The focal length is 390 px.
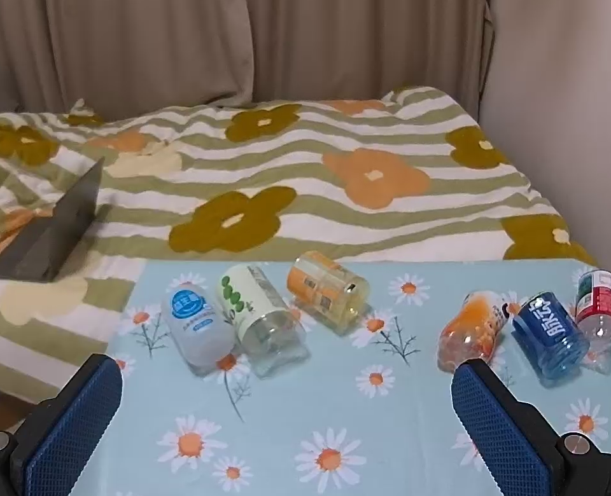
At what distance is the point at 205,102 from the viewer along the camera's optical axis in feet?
4.884

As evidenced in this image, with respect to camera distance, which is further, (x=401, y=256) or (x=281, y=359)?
(x=401, y=256)

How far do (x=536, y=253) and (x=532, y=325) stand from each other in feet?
1.035

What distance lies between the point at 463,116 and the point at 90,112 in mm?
1579

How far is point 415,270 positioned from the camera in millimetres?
515

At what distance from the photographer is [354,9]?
4.402 ft

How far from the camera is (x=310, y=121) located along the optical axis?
121.8 centimetres

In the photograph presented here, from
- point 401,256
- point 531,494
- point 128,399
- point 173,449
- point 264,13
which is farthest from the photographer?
point 264,13

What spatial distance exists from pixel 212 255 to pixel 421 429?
577 mm

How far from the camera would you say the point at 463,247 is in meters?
0.691

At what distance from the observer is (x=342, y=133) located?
3.957ft

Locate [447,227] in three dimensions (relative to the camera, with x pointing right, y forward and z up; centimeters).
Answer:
(28.6, 75.7, 4.0)

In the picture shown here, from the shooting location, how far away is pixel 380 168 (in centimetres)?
106.9

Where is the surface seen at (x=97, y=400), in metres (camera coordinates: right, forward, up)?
(-0.055, 0.088, -0.041)

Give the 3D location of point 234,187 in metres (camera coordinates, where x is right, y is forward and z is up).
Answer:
(-0.188, 1.023, 0.162)

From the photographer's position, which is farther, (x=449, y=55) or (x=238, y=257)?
(x=449, y=55)

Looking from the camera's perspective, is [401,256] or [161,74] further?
[161,74]

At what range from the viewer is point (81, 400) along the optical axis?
0.081 metres

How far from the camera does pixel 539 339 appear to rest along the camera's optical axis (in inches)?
14.51

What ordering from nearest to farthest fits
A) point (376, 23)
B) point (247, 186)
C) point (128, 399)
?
1. point (128, 399)
2. point (247, 186)
3. point (376, 23)

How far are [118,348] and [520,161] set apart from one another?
53.69 inches

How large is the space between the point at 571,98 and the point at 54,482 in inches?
50.73

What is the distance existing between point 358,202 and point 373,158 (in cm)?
22.8
